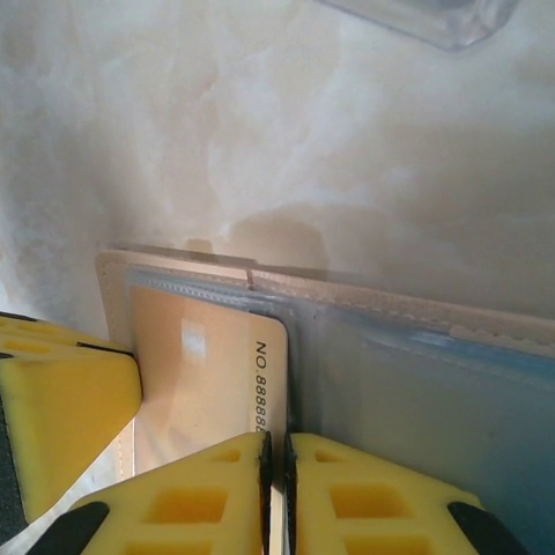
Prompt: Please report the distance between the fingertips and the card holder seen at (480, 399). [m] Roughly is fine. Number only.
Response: 0.04

